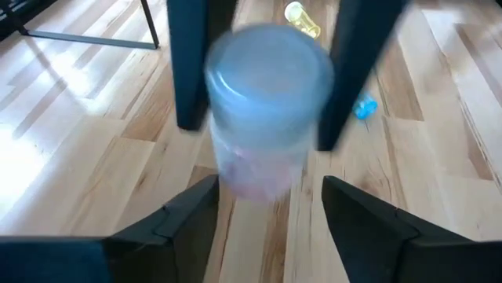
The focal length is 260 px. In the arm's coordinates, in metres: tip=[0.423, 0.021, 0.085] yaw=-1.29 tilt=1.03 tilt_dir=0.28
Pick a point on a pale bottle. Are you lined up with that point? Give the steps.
Pale bottle: at (269, 110)
Going straight down, the gripper lands at: (276, 188)
Error right in the image ~ -0.005 m
Error up in the image ~ -0.002 m
Image right, in the arm's axes = (cos(yaw), sin(yaw)) = (cos(-1.29), sin(-1.29)) = (0.277, -0.961)
Image up, in the arm's axes = (-sin(yaw), cos(yaw)) = (0.961, 0.277)
Move = error right * image right + error up * image up = -0.005 * (0.277, -0.961) + (-0.002) * (0.961, 0.277) = (-0.003, 0.004) m
Target = tip + move = (0.423, 0.021) + (-0.003, 0.004) = (0.420, 0.025) m
Length of the move = sqrt((-0.003)**2 + 0.004**2) = 0.005 m
Lined up (within 0.02 m)? 0.005 < 0.02, so yes
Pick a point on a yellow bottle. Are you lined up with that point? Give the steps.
Yellow bottle: at (302, 20)
Going straight down, the gripper lands at: (276, 188)
Error right in the image ~ 0.060 m
Error up in the image ~ 0.309 m
Image right, in the arm's axes = (cos(yaw), sin(yaw)) = (cos(-1.29), sin(-1.29)) = (0.277, -0.961)
Image up, in the arm's axes = (-sin(yaw), cos(yaw)) = (0.961, 0.277)
Move = error right * image right + error up * image up = 0.060 * (0.277, -0.961) + 0.309 * (0.961, 0.277) = (0.314, 0.028) m
Target = tip + move = (0.423, 0.021) + (0.314, 0.028) = (0.737, 0.049) m
Length of the move = sqrt(0.314**2 + 0.028**2) = 0.315 m
Lined up (within 0.02 m)? 0.315 >= 0.02, so no
